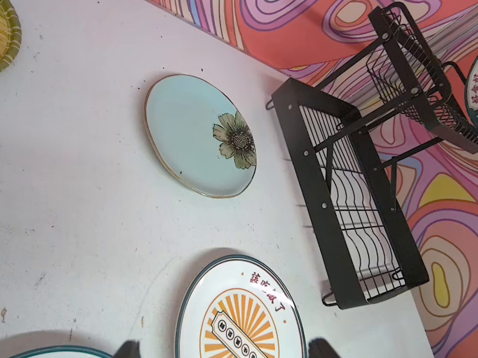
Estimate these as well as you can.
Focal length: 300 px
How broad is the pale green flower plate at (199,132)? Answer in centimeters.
19.8 centimeters, roughly.

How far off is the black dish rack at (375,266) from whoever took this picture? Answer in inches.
About 24.0 inches from the camera.

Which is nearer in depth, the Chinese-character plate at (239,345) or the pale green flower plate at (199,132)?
The Chinese-character plate is the nearer one.

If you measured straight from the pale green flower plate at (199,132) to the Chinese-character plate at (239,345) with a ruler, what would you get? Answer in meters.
Somewhere around 0.289 meters.

